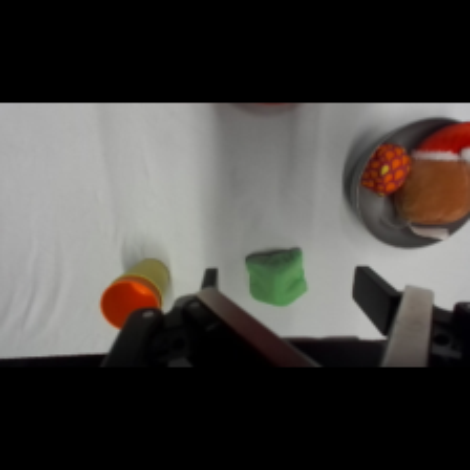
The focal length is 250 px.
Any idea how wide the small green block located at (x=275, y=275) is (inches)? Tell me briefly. The physical width of the small green block located at (x=275, y=275) comes out to 3.6 inches.
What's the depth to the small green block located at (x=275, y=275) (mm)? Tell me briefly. The camera is separated from the small green block located at (x=275, y=275) by 400 millimeters.
